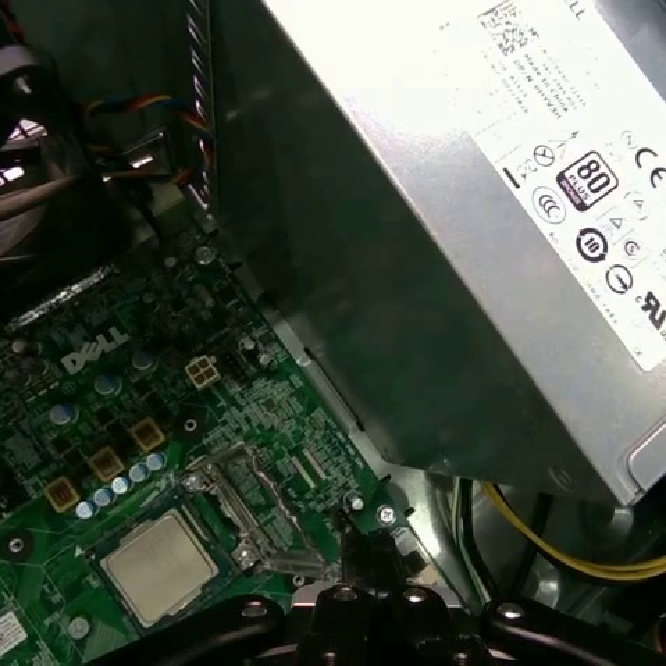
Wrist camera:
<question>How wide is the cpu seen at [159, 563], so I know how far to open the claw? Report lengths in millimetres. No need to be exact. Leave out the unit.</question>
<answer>33</answer>
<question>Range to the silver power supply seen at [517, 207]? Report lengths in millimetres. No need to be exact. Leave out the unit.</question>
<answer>102</answer>
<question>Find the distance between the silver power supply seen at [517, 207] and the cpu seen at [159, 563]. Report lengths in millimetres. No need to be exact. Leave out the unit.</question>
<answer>180</answer>
